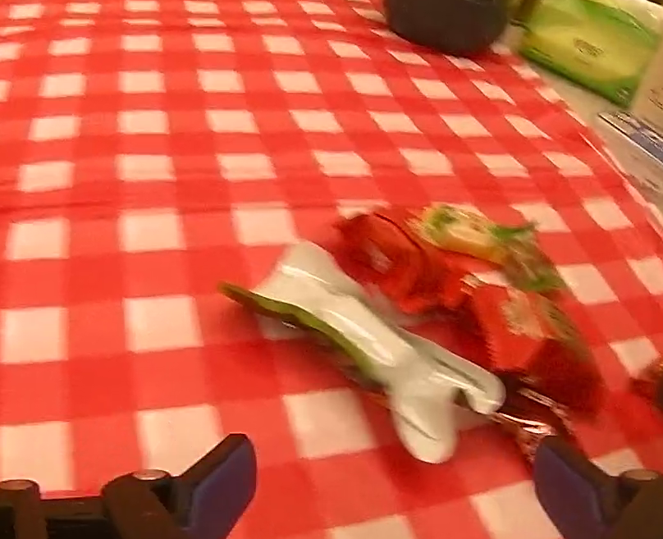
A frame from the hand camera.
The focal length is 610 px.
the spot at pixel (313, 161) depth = 13.9 inches
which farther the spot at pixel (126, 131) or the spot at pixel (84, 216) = the spot at pixel (126, 131)
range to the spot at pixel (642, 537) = 2.8 inches
